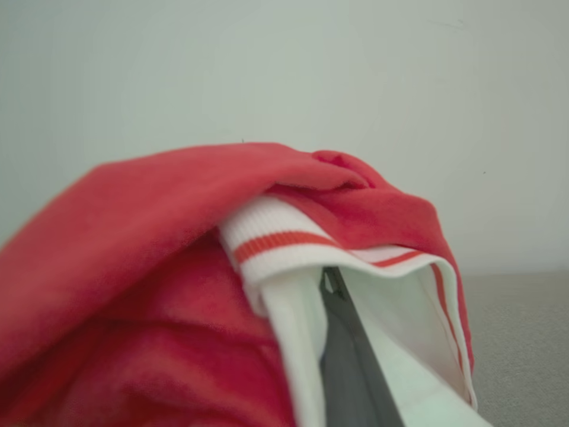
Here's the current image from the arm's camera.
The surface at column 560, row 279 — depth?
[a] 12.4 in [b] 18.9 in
[b]
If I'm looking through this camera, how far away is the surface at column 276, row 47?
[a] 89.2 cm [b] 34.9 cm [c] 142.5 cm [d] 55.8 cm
[d]
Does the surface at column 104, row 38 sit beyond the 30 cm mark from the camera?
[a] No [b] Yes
[b]
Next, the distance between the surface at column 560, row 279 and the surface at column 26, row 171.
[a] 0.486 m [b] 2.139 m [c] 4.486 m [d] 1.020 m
[d]
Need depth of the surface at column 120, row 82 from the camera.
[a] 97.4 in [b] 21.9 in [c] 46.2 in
[b]
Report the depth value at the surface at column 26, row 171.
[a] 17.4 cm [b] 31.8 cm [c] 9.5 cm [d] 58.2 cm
[d]
